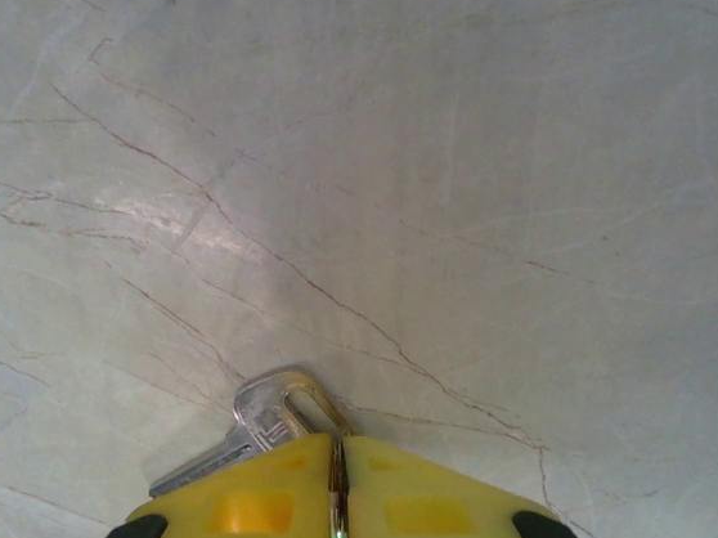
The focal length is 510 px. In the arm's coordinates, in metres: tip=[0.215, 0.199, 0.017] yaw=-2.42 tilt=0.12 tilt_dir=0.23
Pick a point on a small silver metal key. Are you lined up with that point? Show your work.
Small silver metal key: pixel (261, 421)
Where the gripper would land: (341, 434)
Offset right in the picture: about -0.016 m
Offset up in the picture: about 0.002 m
Picture right, in the arm's axes = (cos(yaw), sin(yaw)) = (cos(-2.42), sin(-2.42)) = (-0.751, -0.661)
Picture up, in the arm's axes = (-sin(yaw), cos(yaw)) = (0.661, -0.751)
Move = offset right * picture right + offset up * picture up = -0.016 * (-0.751, -0.661) + 0.002 * (0.661, -0.751) = (0.013, 0.009) m
Goal = tip + move = (0.215, 0.199) + (0.013, 0.009) = (0.228, 0.208) m
Length of the move = sqrt(0.013^2 + 0.009^2) = 0.016 m
Lined up (within 0.02 m)? 0.016 < 0.02, so yes
